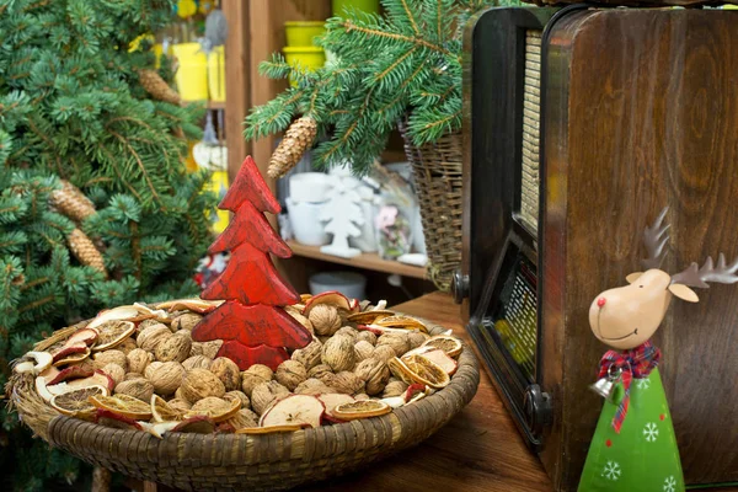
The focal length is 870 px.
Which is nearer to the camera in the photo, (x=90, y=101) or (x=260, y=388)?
(x=260, y=388)

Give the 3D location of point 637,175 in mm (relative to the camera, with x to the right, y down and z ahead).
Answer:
(200, -53, 646)

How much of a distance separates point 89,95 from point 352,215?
69 centimetres

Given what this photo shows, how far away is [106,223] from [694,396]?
3.11ft

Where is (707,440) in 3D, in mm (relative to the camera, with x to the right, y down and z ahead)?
(275, 158, 706)

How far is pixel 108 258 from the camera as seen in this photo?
1.39 m

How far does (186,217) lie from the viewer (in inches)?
59.4

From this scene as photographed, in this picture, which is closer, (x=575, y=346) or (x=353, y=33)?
(x=575, y=346)

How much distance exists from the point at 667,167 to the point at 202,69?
1764 mm

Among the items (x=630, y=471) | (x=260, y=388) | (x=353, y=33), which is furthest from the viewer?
(x=353, y=33)

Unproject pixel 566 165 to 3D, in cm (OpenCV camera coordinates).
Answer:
(15, -6, 64)

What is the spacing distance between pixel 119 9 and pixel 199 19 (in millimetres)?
1013

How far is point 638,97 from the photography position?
634mm

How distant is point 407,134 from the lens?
124 cm

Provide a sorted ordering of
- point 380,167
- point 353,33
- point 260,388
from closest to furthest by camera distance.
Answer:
1. point 260,388
2. point 353,33
3. point 380,167

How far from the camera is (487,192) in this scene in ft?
3.43

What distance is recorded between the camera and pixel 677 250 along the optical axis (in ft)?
2.18

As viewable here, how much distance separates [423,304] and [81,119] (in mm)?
603

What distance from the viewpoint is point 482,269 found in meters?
1.08

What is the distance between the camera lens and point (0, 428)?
1370mm

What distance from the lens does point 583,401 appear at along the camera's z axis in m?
0.67

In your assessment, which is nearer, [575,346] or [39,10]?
[575,346]

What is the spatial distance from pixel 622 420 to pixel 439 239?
2.21 ft
